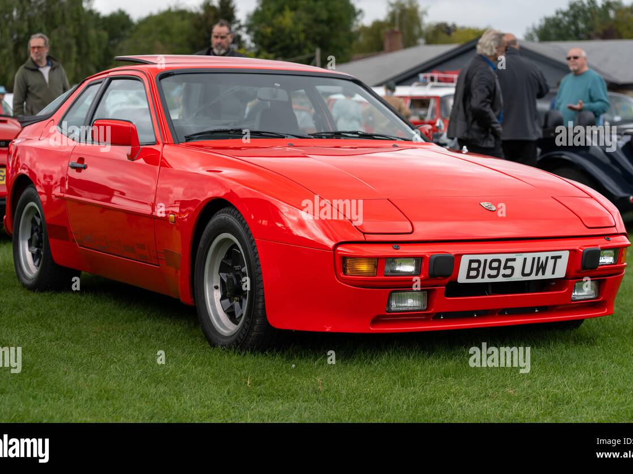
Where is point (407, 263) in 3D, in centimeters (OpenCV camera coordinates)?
(38, 11, 405)

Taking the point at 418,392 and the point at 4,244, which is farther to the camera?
the point at 4,244

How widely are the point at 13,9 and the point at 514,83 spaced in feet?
153

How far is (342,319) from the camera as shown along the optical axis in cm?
411

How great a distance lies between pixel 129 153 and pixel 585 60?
22.5ft

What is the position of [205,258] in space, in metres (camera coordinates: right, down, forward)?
(-0.53, 0.10, 4.62)

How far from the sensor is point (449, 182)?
452cm

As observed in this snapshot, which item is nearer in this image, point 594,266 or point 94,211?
point 594,266

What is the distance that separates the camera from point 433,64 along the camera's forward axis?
48817mm

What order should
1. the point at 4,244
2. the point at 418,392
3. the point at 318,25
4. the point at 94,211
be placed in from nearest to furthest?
1. the point at 418,392
2. the point at 94,211
3. the point at 4,244
4. the point at 318,25

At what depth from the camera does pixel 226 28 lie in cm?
981

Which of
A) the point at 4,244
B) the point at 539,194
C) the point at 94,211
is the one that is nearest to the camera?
the point at 539,194

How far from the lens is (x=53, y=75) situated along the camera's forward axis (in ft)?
34.4

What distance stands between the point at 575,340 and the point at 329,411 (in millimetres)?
1806

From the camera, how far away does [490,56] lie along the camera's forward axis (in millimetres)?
8266

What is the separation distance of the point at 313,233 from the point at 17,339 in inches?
69.3

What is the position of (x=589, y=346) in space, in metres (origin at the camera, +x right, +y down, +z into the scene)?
(1.35, 0.54, 4.76)

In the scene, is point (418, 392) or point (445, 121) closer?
point (418, 392)

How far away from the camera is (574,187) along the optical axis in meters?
4.82

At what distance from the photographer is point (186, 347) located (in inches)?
183

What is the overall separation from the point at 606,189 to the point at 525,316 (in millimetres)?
5713

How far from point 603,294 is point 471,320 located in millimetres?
749

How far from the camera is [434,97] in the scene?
68.9 feet
